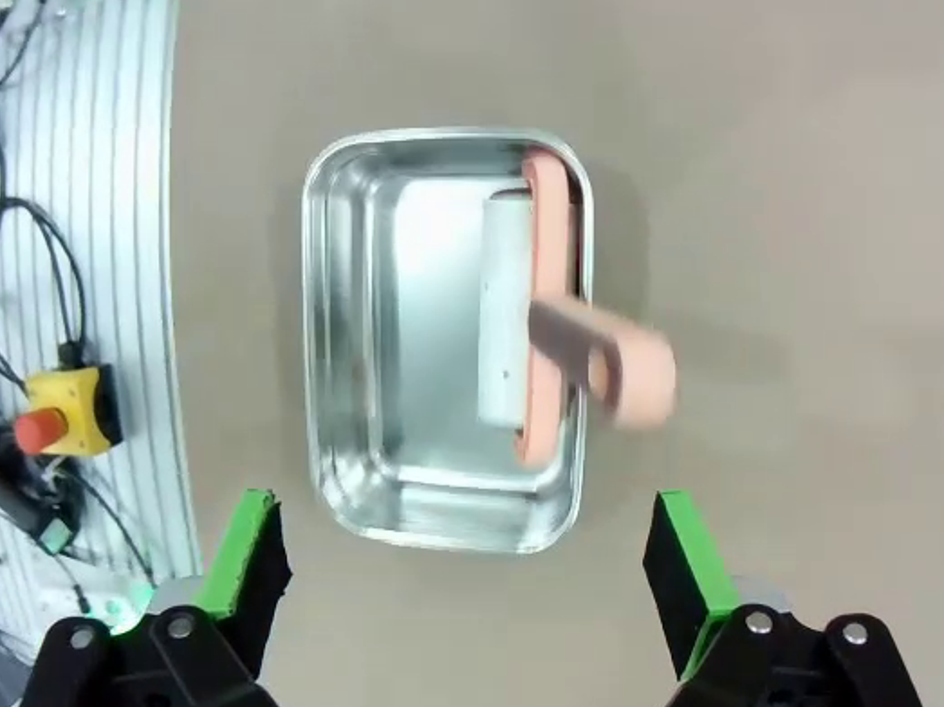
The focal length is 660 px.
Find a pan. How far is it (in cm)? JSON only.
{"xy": [336, 350], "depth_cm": 31.8}
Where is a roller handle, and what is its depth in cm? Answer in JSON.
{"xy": [609, 367], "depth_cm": 16.9}
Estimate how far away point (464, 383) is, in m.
0.34
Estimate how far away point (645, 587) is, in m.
0.34
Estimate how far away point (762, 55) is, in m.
0.28
